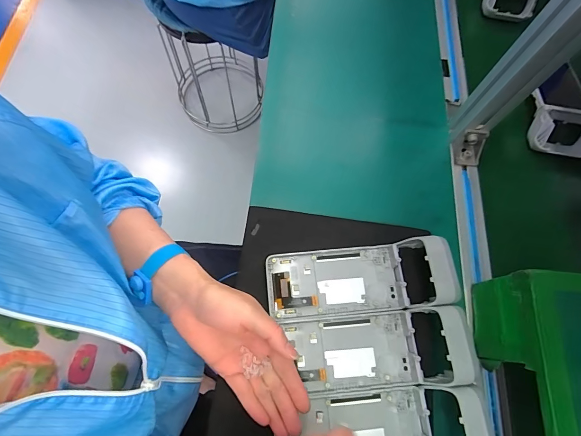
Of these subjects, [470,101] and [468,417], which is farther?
[470,101]

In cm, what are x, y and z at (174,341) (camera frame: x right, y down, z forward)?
(-16.9, 18.1, 46.0)

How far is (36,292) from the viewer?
0.23 metres

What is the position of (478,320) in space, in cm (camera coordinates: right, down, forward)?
(22.9, 12.5, 38.4)

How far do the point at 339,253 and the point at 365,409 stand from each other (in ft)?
0.58

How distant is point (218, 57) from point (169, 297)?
1196mm

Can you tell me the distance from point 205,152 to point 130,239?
3.631ft

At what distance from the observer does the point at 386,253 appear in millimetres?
405

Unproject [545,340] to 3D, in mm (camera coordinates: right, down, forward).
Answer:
(247, 119, 304)

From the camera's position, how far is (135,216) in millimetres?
377

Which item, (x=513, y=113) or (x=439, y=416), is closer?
(x=439, y=416)

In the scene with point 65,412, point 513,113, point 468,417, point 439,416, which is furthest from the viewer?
point 513,113

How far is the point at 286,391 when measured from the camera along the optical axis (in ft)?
1.07

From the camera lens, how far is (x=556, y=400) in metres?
0.29

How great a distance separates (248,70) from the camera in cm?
130.5

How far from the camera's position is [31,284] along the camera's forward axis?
228mm

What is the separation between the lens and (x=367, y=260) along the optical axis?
1.323 feet

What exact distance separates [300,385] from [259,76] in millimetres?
1230

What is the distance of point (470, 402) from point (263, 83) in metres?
1.27

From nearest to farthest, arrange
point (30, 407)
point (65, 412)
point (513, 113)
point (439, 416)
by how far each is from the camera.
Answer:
point (30, 407), point (65, 412), point (439, 416), point (513, 113)

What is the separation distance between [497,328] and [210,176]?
1267 mm

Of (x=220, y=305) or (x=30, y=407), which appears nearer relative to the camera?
(x=30, y=407)

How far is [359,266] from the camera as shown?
15.74 inches
